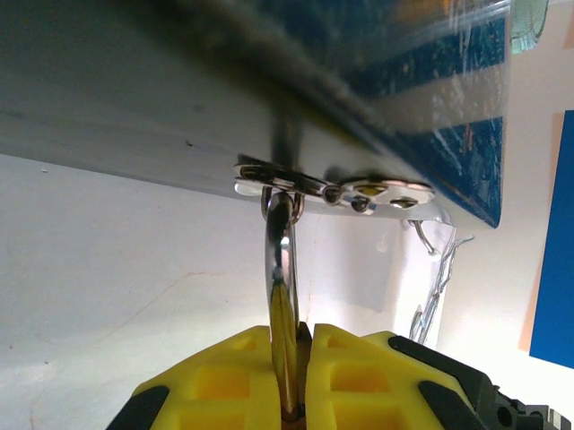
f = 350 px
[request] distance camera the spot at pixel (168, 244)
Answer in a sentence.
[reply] From the viewpoint of this photo, the spot at pixel (168, 244) is 13.0cm away.
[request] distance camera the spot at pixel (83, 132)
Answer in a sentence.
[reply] From the viewpoint of this photo, the spot at pixel (83, 132) is 6.5cm away.
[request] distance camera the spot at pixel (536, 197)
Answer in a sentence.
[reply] From the viewpoint of this photo, the spot at pixel (536, 197) is 58.6cm away.
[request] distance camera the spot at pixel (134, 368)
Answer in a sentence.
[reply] From the viewpoint of this photo, the spot at pixel (134, 368) is 12.5cm away.
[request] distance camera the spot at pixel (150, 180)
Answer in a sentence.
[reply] From the viewpoint of this photo, the spot at pixel (150, 180) is 11.7cm away.
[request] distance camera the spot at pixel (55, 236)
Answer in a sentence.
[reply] From the viewpoint of this photo, the spot at pixel (55, 236) is 9.9cm away.
